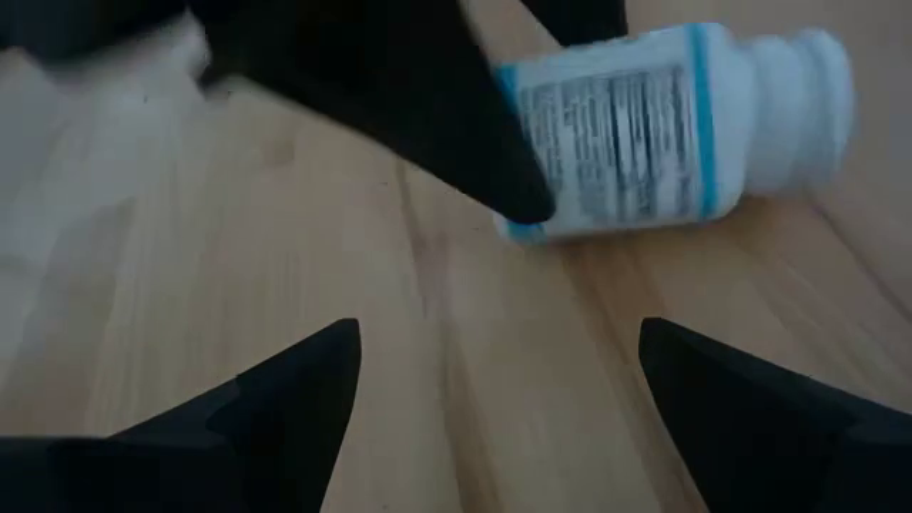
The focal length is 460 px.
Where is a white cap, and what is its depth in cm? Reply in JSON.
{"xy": [802, 70], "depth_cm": 11.3}
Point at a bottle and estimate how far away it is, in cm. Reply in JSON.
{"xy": [679, 118], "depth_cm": 11.3}
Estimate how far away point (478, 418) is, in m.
0.132
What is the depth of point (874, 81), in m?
0.148
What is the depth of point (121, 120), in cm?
28.7
